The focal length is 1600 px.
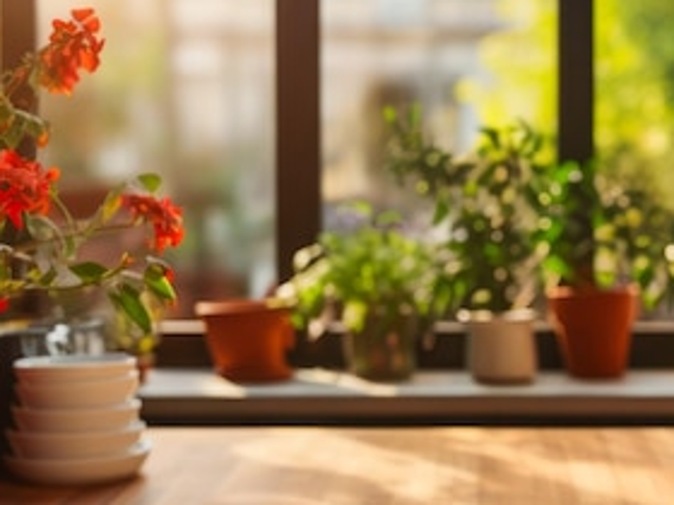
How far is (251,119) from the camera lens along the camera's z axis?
1080 centimetres

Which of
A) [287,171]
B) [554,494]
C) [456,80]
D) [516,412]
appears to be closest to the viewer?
[554,494]

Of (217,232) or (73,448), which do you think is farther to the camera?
(217,232)

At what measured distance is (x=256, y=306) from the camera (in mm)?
3444

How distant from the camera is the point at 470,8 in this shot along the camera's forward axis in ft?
35.8

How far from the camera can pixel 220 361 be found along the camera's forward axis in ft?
11.4

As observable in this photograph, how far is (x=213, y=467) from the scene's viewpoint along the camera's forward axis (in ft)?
6.77

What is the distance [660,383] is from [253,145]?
6748 mm

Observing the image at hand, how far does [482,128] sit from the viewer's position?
3550 millimetres

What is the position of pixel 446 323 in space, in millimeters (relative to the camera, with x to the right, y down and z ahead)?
(259, 168, 3786)

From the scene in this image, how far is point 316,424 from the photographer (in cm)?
320

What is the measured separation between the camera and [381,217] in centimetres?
357

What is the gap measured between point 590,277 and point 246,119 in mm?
7577

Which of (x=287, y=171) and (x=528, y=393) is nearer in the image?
(x=528, y=393)

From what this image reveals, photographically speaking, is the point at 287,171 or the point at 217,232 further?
the point at 217,232

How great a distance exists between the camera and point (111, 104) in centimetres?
1092

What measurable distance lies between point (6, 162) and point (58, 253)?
0.14 metres

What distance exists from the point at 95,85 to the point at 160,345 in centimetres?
643

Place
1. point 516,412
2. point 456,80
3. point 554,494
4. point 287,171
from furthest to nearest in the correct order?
point 456,80
point 287,171
point 516,412
point 554,494

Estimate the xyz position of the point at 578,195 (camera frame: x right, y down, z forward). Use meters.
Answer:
(0.54, -0.13, 3.57)

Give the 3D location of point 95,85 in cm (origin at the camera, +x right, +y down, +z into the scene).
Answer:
(-146, -101, 1001)

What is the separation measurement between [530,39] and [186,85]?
94.7 inches

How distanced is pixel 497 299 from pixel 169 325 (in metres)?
0.81
